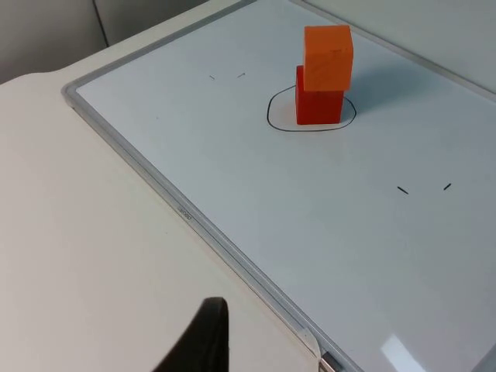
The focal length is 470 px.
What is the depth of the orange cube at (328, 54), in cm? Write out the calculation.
Real size ≈ 6.8 cm
Edge pixels: (328, 25), (328, 90)
Apparent size = 90 − 25 = 65 px
Distance = focal length × real size ÷ apparent size = 470 × 6.8 ÷ 65 = 49.2 cm
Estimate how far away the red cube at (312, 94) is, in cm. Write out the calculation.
Real size ≈ 5.3 cm
Edge pixels: (295, 94), (343, 94)
Apparent size = 343 − 295 = 48 px
Distance = focal length × real size ÷ apparent size = 470 × 5.3 ÷ 48 = 51.9 cm
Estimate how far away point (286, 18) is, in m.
0.73
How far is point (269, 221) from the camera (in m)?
0.48
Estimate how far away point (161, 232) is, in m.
0.49
